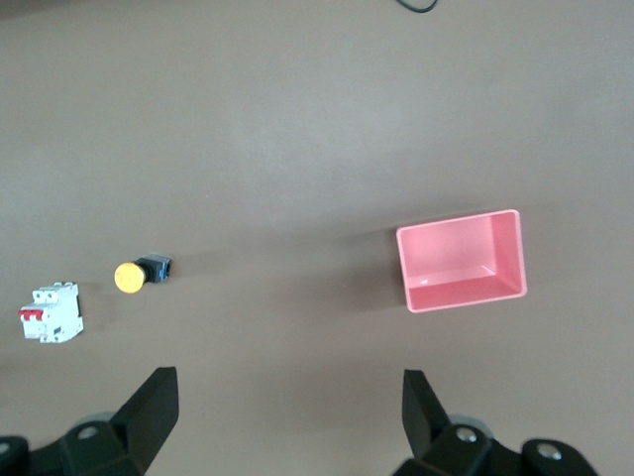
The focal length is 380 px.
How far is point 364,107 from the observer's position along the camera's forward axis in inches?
20.00

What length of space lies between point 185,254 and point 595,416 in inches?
25.44

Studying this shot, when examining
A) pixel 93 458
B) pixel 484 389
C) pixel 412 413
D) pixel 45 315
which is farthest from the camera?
pixel 484 389

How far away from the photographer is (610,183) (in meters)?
0.503

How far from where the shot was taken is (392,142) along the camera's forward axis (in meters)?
0.513

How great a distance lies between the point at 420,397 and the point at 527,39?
0.523 meters

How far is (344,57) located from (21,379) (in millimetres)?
700

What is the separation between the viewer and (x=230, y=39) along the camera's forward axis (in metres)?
0.504

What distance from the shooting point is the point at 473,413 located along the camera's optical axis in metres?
0.569

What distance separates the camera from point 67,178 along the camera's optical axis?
550mm

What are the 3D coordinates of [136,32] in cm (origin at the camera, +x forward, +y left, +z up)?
(51.0, 24.6, 27.9)

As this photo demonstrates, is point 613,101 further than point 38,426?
No

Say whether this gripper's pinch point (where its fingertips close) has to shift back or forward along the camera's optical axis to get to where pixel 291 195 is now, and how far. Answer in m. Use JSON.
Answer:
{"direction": "forward", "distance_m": 0.370}

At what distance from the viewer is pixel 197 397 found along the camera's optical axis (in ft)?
1.951

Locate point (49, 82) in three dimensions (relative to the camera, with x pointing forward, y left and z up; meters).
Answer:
(0.529, 0.377, 0.218)

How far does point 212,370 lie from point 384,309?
0.914 feet

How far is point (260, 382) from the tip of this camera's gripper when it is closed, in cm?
45.5

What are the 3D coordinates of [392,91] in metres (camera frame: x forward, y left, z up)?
(0.502, -0.096, 0.194)

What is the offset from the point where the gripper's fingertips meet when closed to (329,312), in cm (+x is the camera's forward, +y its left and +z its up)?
(39.5, -2.5, -4.7)

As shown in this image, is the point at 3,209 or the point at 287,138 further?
the point at 3,209

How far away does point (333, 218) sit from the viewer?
1.756ft

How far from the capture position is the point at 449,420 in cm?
11.7

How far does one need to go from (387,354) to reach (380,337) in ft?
0.092

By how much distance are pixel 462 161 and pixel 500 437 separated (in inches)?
16.40

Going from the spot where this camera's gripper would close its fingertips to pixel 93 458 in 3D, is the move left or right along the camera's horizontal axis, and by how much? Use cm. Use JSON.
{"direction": "left", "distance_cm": 4.6}

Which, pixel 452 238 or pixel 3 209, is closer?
pixel 452 238

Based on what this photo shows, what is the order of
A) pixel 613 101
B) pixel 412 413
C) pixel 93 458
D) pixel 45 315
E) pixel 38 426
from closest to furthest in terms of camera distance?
pixel 93 458 → pixel 412 413 → pixel 613 101 → pixel 45 315 → pixel 38 426
